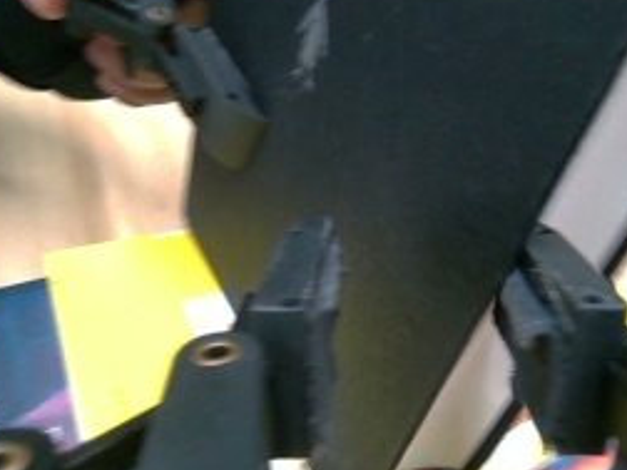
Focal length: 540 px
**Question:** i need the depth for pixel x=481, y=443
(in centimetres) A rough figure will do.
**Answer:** 16cm

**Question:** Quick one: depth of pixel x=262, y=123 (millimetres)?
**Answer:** 169mm

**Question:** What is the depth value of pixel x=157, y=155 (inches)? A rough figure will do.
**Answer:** 15in

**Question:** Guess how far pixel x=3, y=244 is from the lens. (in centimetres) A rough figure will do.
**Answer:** 30cm

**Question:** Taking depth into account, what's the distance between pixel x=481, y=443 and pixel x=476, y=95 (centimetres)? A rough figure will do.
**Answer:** 12cm

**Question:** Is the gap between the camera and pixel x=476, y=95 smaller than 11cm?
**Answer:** yes

